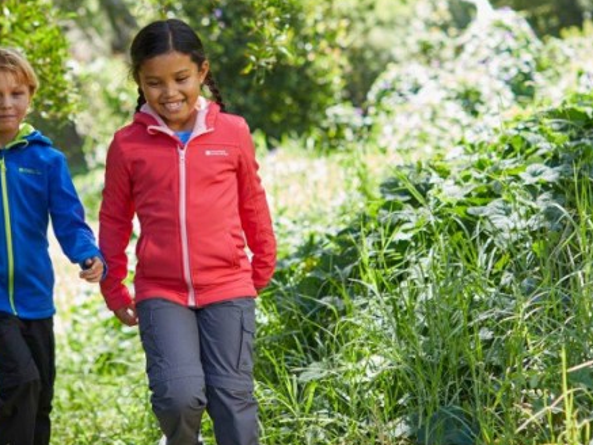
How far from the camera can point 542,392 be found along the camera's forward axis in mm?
3625

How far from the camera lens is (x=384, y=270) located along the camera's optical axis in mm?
4660

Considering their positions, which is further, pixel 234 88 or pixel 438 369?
pixel 234 88

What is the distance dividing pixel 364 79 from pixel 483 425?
1689 cm

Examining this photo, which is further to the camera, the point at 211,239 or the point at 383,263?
the point at 383,263

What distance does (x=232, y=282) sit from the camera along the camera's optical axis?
3.88 m

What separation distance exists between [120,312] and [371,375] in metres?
0.87

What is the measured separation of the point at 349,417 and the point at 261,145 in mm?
7066

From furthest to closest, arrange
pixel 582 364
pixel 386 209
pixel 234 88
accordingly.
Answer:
pixel 234 88, pixel 386 209, pixel 582 364

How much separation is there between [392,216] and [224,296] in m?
1.38

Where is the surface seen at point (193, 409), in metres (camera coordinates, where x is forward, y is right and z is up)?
(3.73, -0.32, -0.57)

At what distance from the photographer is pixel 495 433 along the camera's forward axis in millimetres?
3717

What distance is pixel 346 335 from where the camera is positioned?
459 centimetres

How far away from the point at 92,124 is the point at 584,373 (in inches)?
612

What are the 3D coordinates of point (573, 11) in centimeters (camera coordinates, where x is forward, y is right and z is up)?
(2491, 548, 422)

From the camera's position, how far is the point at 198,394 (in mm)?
3738

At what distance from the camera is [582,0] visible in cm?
2590

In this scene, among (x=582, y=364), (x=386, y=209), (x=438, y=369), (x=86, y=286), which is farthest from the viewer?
(x=86, y=286)

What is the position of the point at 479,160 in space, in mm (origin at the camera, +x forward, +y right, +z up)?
(5236, 764, 262)

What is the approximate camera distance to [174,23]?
3.95 meters

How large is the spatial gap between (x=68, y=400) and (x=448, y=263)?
2.26 meters

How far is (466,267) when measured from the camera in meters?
4.41

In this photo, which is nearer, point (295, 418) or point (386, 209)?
point (295, 418)
